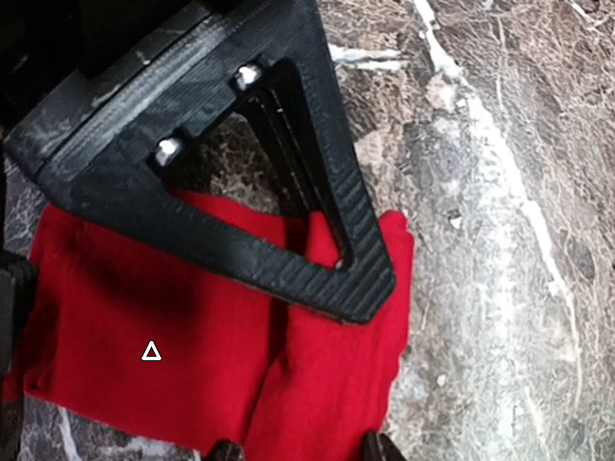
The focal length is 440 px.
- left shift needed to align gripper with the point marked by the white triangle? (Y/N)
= Y
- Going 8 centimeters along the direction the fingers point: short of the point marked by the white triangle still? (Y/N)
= N
